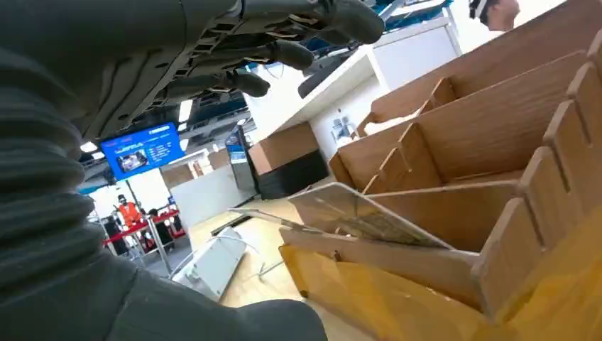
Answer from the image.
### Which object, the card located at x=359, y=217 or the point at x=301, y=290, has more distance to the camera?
the point at x=301, y=290

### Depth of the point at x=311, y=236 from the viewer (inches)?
approx. 8.1 inches

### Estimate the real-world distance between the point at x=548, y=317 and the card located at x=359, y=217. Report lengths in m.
approx. 0.073 metres

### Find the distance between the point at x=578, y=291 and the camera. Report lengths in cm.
approx. 11.1 centimetres

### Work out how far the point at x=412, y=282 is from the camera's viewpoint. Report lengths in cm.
approx. 12.7 centimetres

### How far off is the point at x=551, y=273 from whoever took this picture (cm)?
approx. 10.6 centimetres

